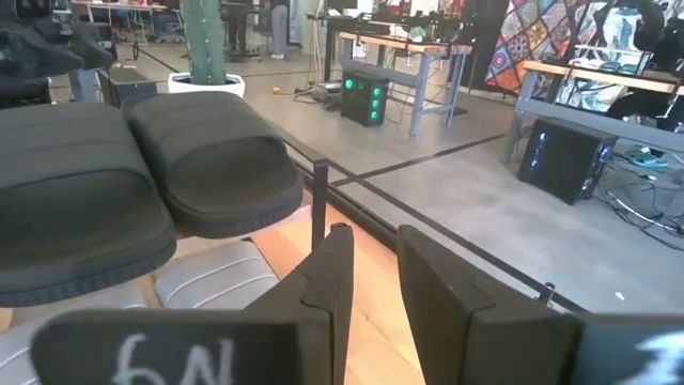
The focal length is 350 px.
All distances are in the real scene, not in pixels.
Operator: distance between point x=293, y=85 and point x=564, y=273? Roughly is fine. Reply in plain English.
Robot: Approximately 2.9 m.
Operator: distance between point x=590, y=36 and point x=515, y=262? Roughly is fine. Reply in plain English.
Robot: Approximately 1.6 m.
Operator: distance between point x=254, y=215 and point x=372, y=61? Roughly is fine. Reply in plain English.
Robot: Approximately 3.2 m.
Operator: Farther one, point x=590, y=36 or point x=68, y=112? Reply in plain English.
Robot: My answer is point x=590, y=36.
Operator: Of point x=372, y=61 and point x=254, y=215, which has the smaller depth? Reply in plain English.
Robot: Point x=254, y=215 is closer to the camera.
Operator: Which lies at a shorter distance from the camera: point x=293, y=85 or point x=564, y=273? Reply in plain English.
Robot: Going with point x=564, y=273.
